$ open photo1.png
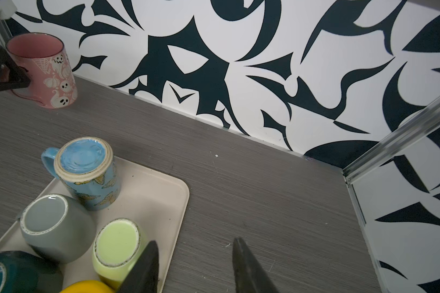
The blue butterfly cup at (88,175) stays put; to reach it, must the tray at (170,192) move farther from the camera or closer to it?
Closer.
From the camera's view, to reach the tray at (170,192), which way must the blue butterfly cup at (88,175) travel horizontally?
Right.
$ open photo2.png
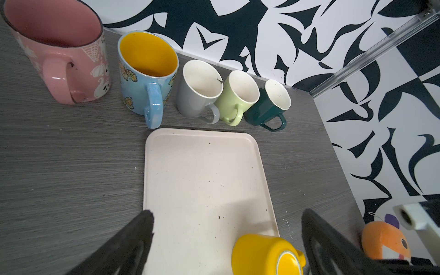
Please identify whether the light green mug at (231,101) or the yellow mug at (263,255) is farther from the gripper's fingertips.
The light green mug.
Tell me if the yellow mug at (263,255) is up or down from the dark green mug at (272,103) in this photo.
Down.
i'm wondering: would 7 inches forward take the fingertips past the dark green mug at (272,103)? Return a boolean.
False
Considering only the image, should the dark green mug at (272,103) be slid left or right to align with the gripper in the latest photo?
Left.
